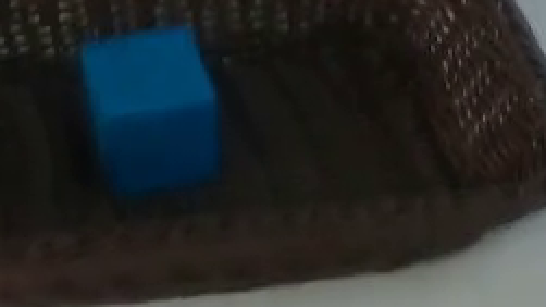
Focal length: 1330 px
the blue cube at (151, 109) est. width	5.5 cm
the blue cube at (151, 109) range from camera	55.3 cm
